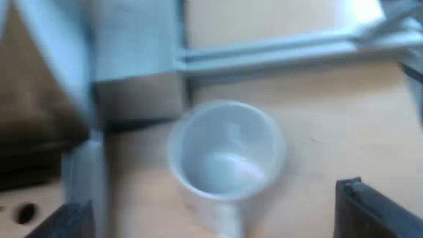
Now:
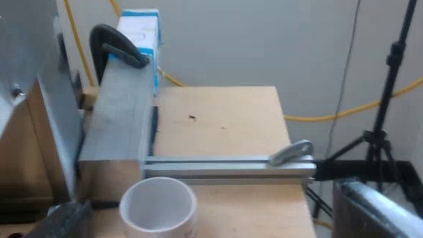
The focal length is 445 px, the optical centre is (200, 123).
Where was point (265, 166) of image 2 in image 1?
[351, 45]
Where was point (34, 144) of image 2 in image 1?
[27, 82]
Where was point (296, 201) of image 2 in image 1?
[394, 87]
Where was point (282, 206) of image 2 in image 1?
[376, 100]
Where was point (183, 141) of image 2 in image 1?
[224, 13]
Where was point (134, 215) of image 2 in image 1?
[189, 158]
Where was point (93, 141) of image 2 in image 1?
[108, 45]
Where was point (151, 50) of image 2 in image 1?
out of view
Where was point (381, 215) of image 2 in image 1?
on the gripper
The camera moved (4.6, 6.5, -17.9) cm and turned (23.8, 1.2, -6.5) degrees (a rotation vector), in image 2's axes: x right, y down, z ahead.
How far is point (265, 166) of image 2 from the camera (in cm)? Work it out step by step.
In image 1: (351, 45)
Lens distortion: small
Corrected for the turn = (351, 45) rotated by (-23.8, -1.2, 6.5) degrees = (341, 250)
Shift in y = 250 − 166 = 84 px
Pixels from centre = 250 − 123 = 127 px
Depth = (focal length × move down − pixels from centre × move ahead) ÷ shift = (445 × 6.5 − 127 × (-17.9)) ÷ 84 = (2892.5 − (-2273.3)) ÷ 84 = 5165.8 ÷ 84 = 61.5 cm
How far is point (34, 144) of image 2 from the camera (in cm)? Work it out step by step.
In image 1: (27, 82)
Lens distortion: small
Corrected for the turn = (27, 82) rotated by (-23.8, -1.2, 6.5) degrees = (4, 251)
Shift in y = 251 − 144 = 107 px
Pixels from centre = 251 − 123 = 128 px
Depth = (focal length × move down − pixels from centre × move ahead) ÷ shift = (445 × 6.5 − 128 × (-17.9)) ÷ 107 = (2892.5 − (-2291.2)) ÷ 107 = 5183.7 ÷ 107 = 48.4 cm
